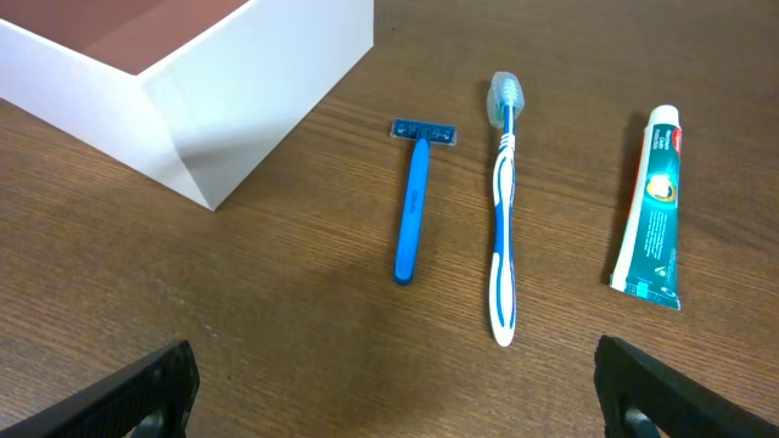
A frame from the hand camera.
Input: Which sideways direction, left or right, would not bring the gripper nearer to the toothpaste tube as the camera sees it?
Output: left
Input: Does hugging the left side of the frame give more or less clearance from the toothpaste tube than hugging the right side?
Output: more
